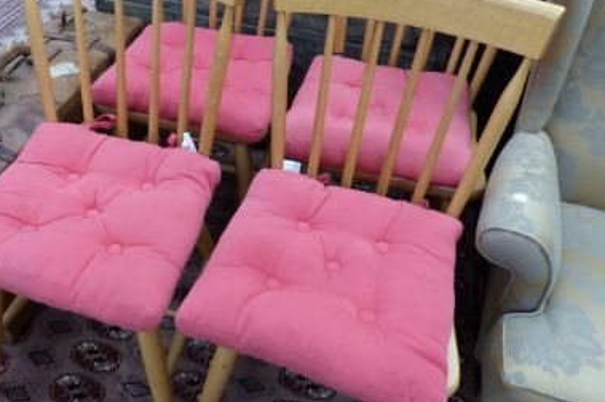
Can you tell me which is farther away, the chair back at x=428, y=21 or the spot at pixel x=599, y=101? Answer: The spot at pixel x=599, y=101.
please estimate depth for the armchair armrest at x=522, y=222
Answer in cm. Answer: About 135.8 cm.
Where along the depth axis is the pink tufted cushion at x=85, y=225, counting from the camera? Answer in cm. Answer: About 142.1 cm.
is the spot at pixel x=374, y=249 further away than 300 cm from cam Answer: No.
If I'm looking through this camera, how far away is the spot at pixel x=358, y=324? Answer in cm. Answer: About 129.0 cm.
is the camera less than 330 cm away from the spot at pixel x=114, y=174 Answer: Yes.
